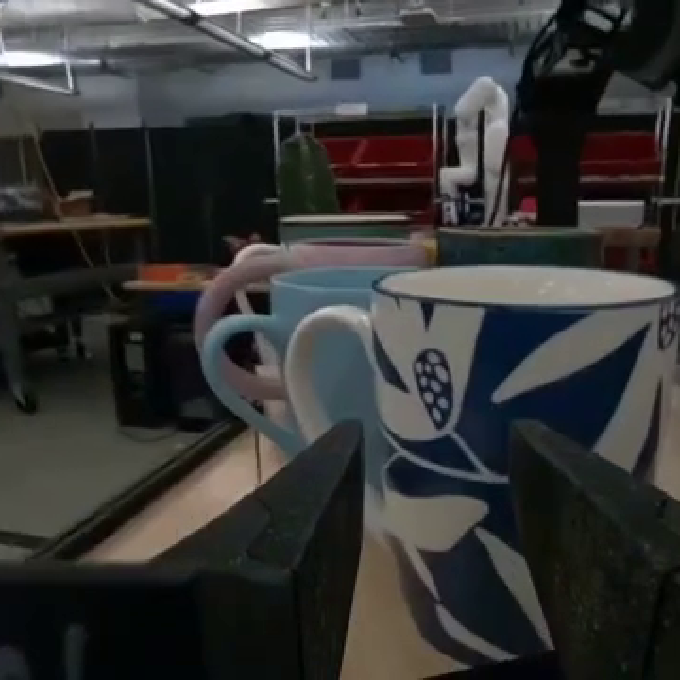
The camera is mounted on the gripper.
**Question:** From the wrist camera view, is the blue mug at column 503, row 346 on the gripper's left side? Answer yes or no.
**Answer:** no

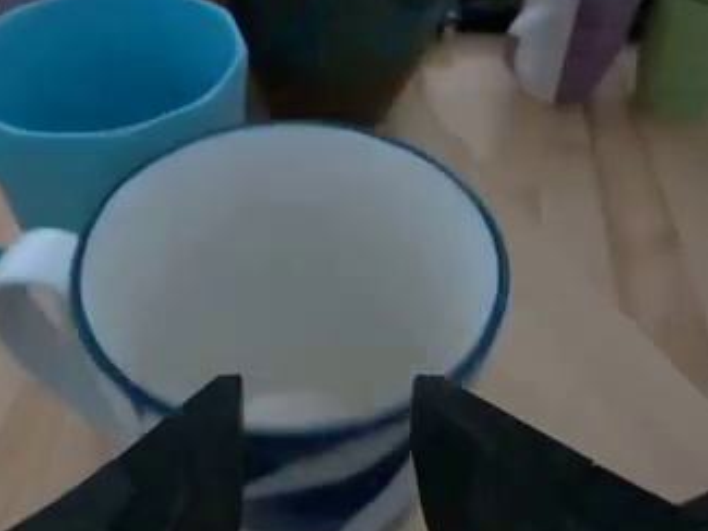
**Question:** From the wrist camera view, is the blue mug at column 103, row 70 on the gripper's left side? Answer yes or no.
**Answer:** yes

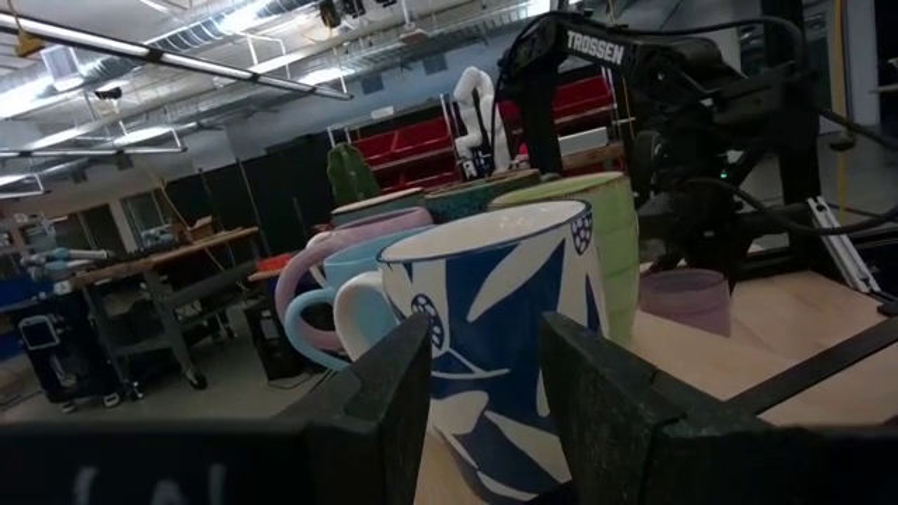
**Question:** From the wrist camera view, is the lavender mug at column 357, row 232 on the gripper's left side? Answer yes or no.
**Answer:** yes

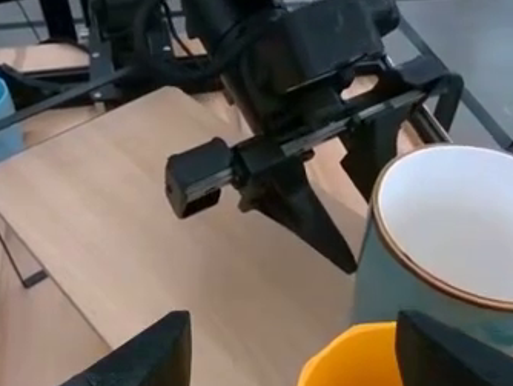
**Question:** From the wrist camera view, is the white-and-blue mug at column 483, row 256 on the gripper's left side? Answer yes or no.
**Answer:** no

